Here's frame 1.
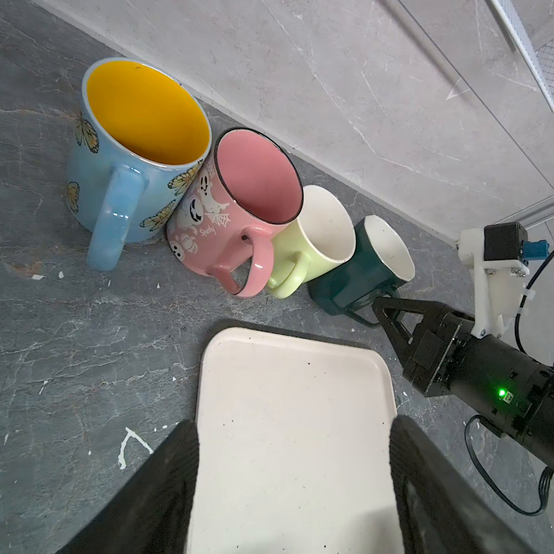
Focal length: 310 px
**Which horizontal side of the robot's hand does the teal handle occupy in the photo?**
left

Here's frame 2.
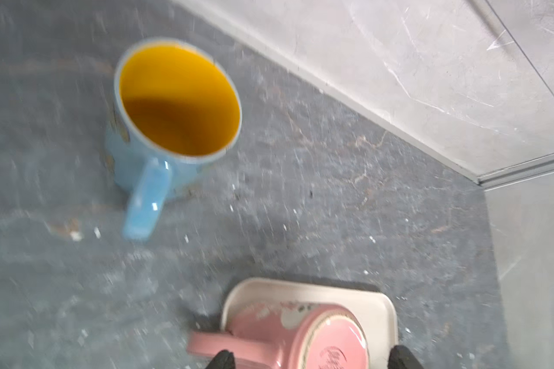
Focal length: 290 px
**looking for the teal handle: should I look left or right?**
left

